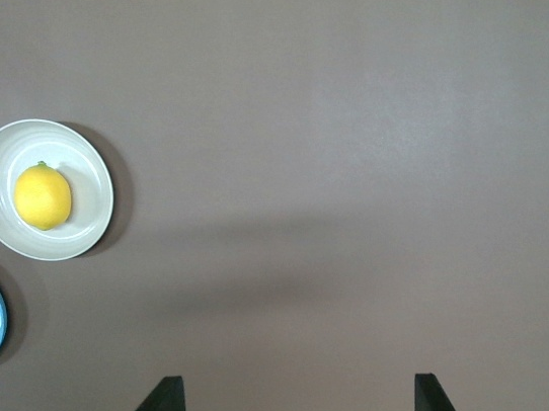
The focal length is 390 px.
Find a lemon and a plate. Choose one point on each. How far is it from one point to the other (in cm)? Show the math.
Lemon: at (42, 192), depth ≈ 50.0 cm
Plate: at (30, 142), depth ≈ 54.7 cm
Gap across the image ≈ 9.1 cm
Depth gap = 54.7 - 50.0 = 4.7 cm
Total distance = sqrt(gap across the image^2 + depth gap^2) = sqrt(9.1^2 + 4.7^2) = 10.2 cm
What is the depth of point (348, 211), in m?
0.564
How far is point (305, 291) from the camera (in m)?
0.588
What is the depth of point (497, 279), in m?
0.577
